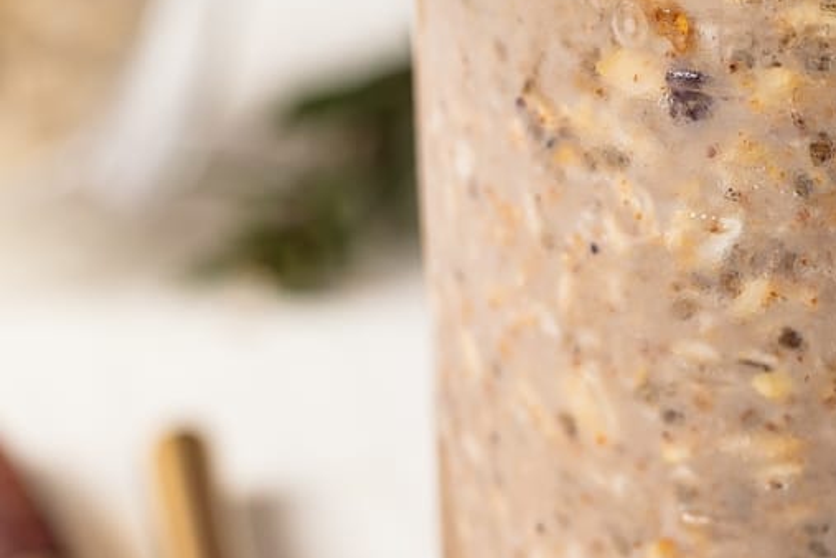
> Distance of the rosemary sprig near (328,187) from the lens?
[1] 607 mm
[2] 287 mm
[1] 607 mm
